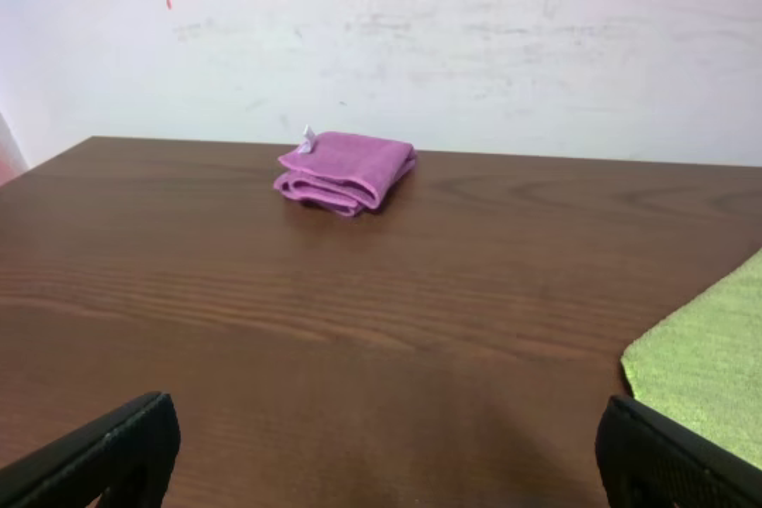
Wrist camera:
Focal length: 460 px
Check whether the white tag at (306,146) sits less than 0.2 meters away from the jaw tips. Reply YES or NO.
NO

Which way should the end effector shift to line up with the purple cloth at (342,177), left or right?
Left, no doubt.

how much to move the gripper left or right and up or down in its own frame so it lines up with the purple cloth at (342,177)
Go 4.2 centimeters left and 5.8 centimeters down.

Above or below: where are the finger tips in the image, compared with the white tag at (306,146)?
In the image, the finger tips are below the white tag at (306,146).

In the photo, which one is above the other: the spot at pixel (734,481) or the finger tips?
In the photo, the finger tips are above the spot at pixel (734,481).

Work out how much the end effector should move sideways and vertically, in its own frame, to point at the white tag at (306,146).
You'd move 8.6 centimeters left and 4.2 centimeters down.

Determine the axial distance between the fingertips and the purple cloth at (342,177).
Approximately 36.8 centimeters.

